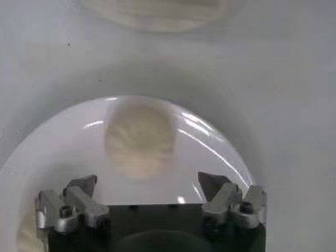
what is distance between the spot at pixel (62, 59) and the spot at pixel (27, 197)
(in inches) Best guess: 6.6 in.
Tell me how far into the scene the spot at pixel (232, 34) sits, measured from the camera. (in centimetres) 37.2 cm or so.
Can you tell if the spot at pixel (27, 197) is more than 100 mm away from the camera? yes
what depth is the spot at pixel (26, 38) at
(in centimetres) Maybe 32.6 cm.
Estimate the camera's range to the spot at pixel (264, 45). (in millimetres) Looks like 378 mm.
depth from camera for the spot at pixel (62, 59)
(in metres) The camera is 0.331 m from the spot at pixel (62, 59).
